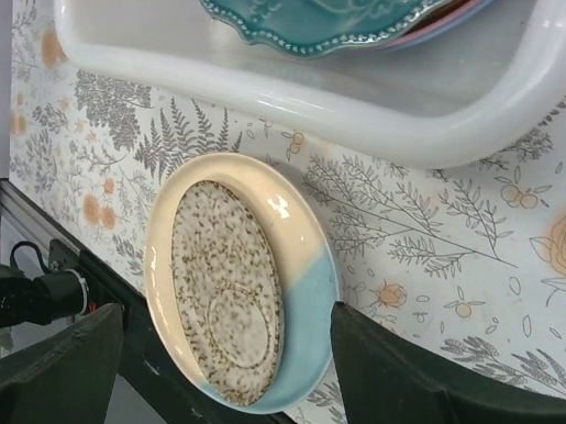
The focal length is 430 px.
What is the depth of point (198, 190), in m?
0.338
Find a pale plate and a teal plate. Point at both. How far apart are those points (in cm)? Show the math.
Pale plate: at (297, 238), depth ≈ 29.3 cm
Teal plate: at (303, 22), depth ≈ 23.3 cm
Gap across the image ≈ 11.5 cm
Depth gap = 29.3 − 23.3 = 6.0 cm
Straight-line distance = √(gap across the image² + depth gap²) = √(11.5² + 6.0²) = 13.0 cm
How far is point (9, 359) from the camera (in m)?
0.094
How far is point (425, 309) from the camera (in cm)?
29.0
